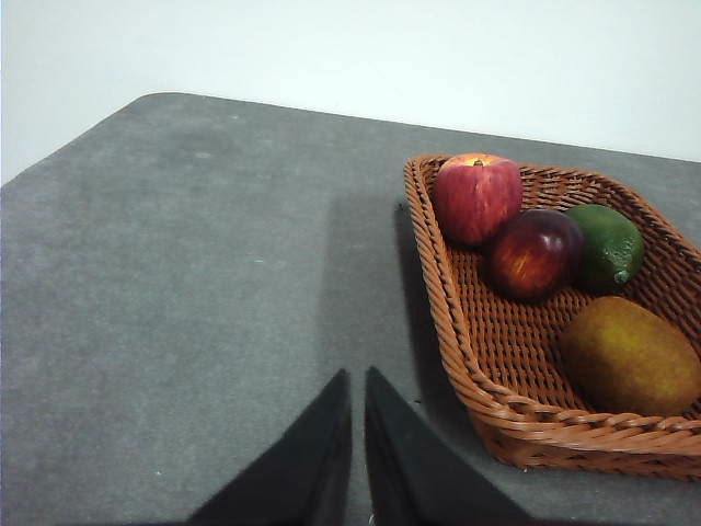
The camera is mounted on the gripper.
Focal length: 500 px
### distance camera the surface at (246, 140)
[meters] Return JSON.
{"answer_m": 0.570}

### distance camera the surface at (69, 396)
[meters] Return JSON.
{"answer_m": 0.246}

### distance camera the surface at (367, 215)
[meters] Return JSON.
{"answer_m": 0.450}

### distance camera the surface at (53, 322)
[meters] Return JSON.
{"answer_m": 0.286}

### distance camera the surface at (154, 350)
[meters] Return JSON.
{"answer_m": 0.279}

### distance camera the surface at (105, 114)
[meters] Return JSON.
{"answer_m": 0.697}

